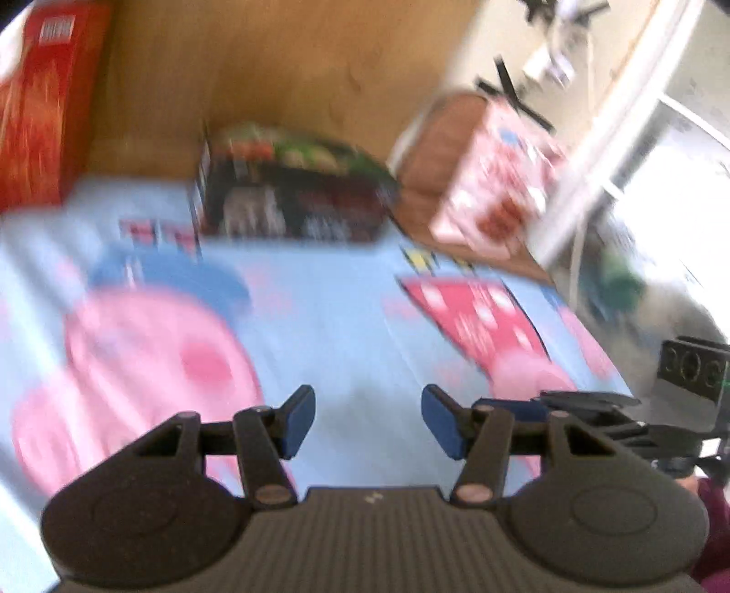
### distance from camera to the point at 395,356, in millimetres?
257 mm

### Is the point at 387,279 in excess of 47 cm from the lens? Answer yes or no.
no

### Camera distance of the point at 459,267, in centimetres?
43.3 cm

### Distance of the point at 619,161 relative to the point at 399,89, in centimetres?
51.2 cm

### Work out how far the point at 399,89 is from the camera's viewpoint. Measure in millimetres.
362 mm

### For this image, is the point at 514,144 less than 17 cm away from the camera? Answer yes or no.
no

